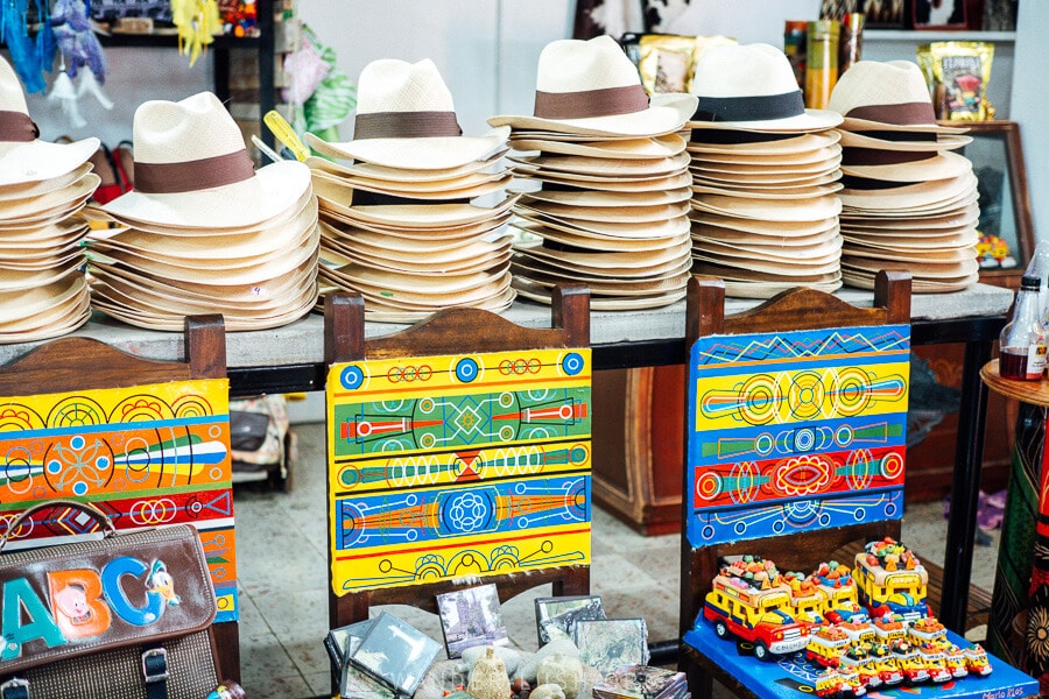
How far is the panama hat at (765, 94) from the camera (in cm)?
255.9
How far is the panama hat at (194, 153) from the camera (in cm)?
214.5
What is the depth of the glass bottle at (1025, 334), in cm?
256.4
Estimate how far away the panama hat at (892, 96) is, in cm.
267.0
